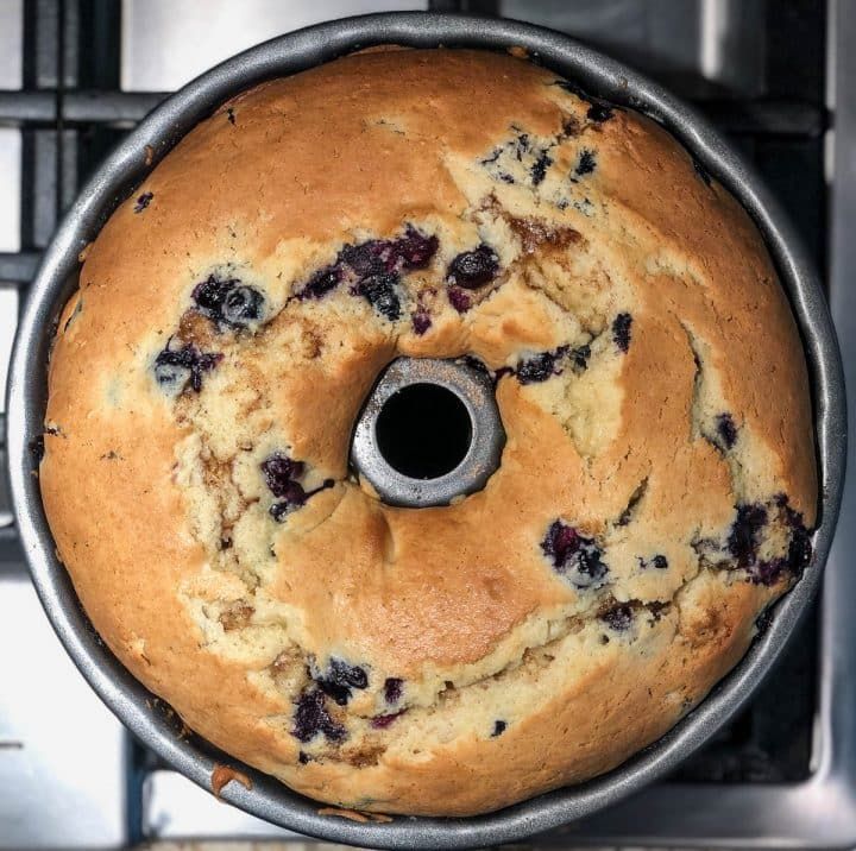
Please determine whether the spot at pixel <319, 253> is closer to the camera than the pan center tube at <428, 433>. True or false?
true

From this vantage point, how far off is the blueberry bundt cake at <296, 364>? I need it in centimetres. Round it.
Approximately 45cm.

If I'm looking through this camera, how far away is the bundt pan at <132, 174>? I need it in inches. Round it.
About 19in.

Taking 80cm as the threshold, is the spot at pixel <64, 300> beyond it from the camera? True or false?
false

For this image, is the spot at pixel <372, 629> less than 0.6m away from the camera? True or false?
true

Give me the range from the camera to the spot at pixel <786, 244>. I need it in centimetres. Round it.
Close to 48cm.

